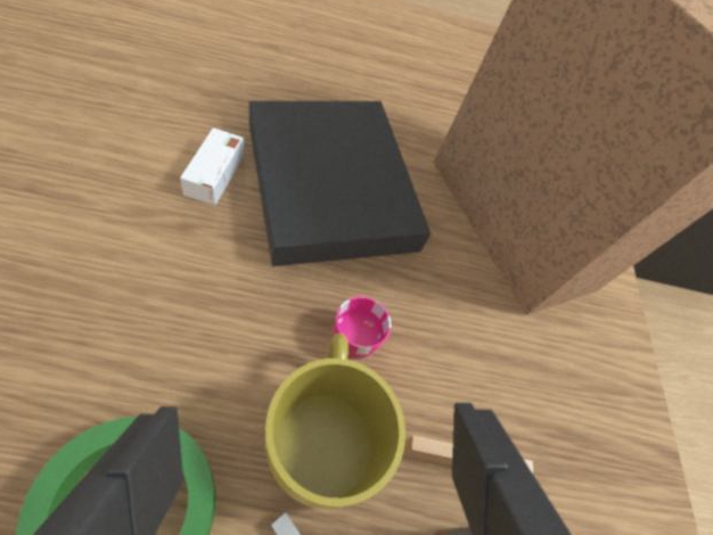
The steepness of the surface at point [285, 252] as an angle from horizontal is 89°.
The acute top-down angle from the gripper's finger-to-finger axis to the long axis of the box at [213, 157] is 74°.
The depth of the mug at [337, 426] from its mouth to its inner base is 6 cm.
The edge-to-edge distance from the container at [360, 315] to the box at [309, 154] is 5 cm.
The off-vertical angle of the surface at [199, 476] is 90°.
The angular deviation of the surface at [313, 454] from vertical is 90°.
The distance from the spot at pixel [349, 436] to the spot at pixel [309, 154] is 25 cm.
